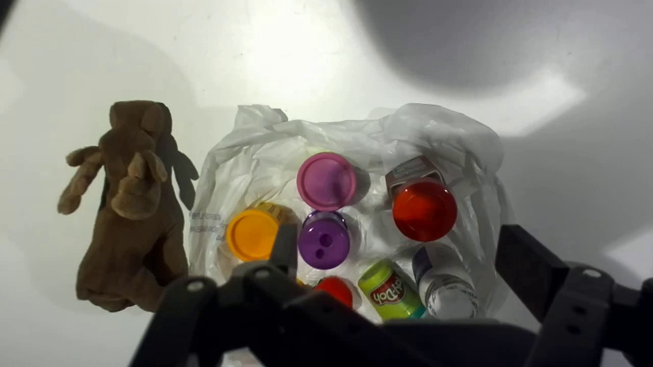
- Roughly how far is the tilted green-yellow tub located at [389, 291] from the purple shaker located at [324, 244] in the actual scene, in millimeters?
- about 81 mm
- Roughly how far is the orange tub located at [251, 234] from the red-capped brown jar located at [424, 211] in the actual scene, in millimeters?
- about 160 mm
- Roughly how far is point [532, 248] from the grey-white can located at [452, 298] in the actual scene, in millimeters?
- about 174 mm
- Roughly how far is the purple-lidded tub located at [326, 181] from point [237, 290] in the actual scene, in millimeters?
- about 208 mm
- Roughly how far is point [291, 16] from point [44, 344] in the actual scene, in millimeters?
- about 495 mm
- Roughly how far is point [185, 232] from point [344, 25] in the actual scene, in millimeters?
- about 266 mm
